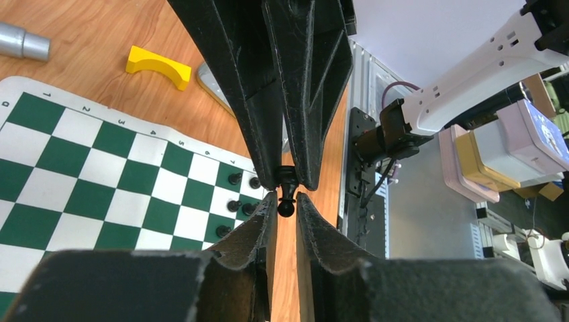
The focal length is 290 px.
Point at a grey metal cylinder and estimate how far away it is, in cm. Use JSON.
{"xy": [22, 45], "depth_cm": 29.4}
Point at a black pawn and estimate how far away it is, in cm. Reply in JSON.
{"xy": [233, 204], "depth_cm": 39.0}
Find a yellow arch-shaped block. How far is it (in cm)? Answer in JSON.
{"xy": [145, 60], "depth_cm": 36.6}
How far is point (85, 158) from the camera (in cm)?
31.2
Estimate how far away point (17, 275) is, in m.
0.253
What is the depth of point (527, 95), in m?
0.717
